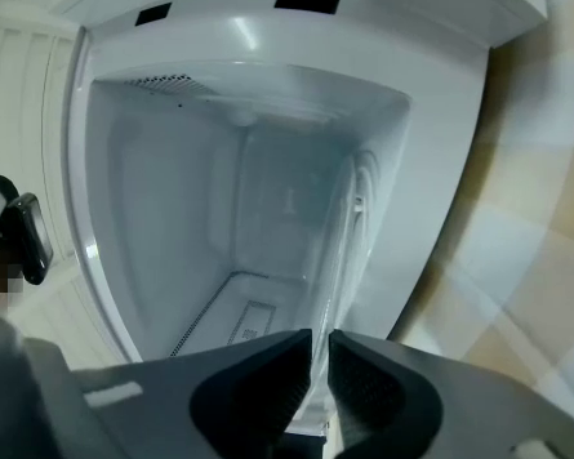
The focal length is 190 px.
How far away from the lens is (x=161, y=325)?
20.1 cm

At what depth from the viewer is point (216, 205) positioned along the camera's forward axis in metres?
0.317

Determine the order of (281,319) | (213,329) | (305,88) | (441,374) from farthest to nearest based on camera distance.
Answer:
(281,319) → (213,329) → (305,88) → (441,374)

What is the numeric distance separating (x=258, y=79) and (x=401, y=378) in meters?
0.134

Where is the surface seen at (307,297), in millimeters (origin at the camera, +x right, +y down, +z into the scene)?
(37, 130, 360)

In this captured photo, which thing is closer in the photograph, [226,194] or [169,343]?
[169,343]

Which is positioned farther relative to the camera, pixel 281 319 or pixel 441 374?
pixel 281 319

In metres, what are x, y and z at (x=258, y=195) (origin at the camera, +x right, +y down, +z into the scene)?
(-0.050, -0.059, 0.341)

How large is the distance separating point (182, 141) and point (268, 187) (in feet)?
0.532

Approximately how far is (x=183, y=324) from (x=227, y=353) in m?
0.221

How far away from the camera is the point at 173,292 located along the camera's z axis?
0.756 feet

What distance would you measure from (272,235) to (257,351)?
29.2 cm

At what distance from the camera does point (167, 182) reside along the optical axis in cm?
19.6

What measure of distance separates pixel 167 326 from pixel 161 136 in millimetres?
208

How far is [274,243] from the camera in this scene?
14.55 inches

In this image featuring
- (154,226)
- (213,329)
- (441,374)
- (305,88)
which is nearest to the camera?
(441,374)

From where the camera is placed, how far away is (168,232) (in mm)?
215

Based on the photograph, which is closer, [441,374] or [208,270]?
[441,374]

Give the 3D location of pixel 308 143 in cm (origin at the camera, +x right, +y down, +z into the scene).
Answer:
(3.1, -13.6, 29.4)

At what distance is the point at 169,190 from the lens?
20.4cm

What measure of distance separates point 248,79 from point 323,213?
0.886 feet

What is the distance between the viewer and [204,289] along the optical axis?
302 millimetres

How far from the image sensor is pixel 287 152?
0.307 meters
